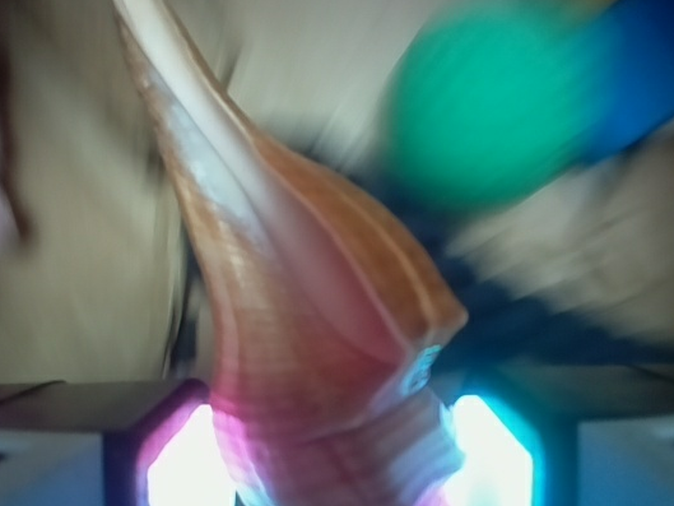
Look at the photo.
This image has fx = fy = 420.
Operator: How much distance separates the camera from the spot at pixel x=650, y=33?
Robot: Approx. 9.4 cm
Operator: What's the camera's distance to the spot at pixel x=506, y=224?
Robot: Approx. 10.0 cm
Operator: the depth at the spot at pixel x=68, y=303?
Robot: Approx. 9.6 cm
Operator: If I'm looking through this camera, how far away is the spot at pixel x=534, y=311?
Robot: Approx. 10.1 cm
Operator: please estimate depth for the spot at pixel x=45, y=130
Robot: Approx. 9.3 cm
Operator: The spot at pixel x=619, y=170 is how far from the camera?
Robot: Approx. 10.2 cm
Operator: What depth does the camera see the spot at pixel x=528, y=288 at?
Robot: Approx. 10.0 cm
